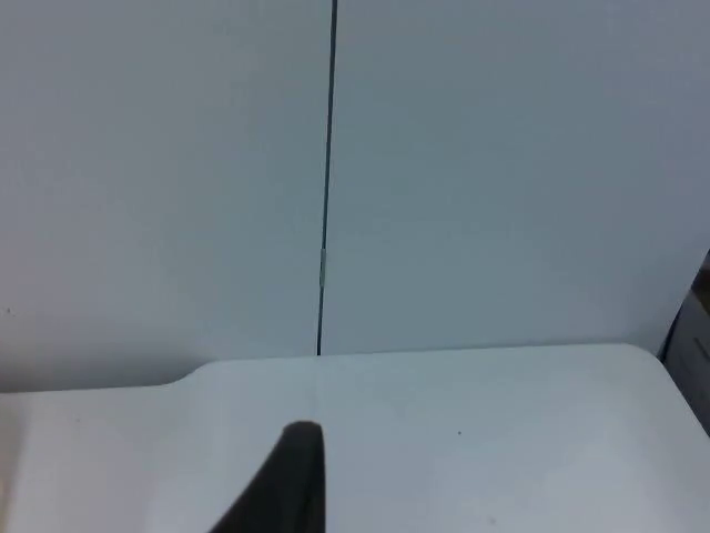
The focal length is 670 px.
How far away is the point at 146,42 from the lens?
0.49 m

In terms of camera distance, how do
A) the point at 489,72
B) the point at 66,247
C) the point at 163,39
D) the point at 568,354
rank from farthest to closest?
1. the point at 568,354
2. the point at 66,247
3. the point at 489,72
4. the point at 163,39

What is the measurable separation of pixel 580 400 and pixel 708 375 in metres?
0.20

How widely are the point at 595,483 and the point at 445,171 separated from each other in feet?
1.04

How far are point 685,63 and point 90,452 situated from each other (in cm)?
61.4

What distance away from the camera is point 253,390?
2.271ft

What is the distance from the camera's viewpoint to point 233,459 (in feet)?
2.05

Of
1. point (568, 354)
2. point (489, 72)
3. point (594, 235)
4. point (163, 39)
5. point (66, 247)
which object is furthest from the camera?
point (568, 354)

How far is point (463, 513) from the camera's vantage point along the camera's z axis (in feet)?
1.95

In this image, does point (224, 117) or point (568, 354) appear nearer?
point (224, 117)

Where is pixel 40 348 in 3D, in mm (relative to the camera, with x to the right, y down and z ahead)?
(-309, 62, 674)

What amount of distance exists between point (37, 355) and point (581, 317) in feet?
1.88

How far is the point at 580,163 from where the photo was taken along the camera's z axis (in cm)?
61.3

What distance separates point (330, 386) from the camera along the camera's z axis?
70.3 centimetres

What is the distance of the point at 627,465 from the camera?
647 mm

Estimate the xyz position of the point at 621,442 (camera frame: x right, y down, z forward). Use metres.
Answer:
(0.263, 0.154, 0.670)

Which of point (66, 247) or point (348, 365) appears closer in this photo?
point (66, 247)

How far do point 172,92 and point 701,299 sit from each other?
0.65 meters

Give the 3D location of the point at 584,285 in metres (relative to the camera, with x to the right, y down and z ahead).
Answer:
(0.244, 0.000, 0.720)

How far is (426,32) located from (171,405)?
0.42m

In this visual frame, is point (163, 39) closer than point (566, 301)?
Yes

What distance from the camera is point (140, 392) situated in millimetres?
681

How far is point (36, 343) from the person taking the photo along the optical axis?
669 millimetres
